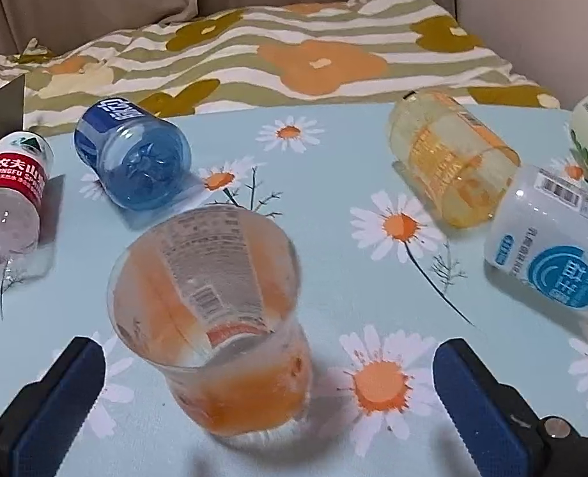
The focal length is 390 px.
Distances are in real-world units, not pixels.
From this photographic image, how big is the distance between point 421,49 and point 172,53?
70.1 centimetres

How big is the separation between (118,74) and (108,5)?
571 mm

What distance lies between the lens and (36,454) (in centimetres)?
6.3

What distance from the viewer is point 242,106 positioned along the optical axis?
684mm

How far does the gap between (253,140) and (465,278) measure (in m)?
0.200

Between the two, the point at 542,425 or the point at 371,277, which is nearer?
the point at 542,425

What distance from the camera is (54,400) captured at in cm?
7.4

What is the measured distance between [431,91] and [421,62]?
2.215 ft

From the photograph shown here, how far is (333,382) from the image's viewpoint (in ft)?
0.578

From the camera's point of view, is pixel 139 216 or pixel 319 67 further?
pixel 319 67

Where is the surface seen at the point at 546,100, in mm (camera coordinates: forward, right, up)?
(461, 372, 197)

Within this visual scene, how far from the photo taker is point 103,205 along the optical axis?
27.9cm

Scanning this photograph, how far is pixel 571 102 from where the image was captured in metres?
0.743

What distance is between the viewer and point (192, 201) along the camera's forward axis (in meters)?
0.272

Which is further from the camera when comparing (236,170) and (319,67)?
(319,67)

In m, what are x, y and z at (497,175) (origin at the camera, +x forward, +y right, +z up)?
(0.199, 0.116, 0.035)

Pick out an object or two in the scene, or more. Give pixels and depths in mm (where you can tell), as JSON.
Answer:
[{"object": "orange label", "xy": [222, 327]}, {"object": "flowered quilt", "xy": [265, 52], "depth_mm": 844}]

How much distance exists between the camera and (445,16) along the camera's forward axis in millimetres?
962
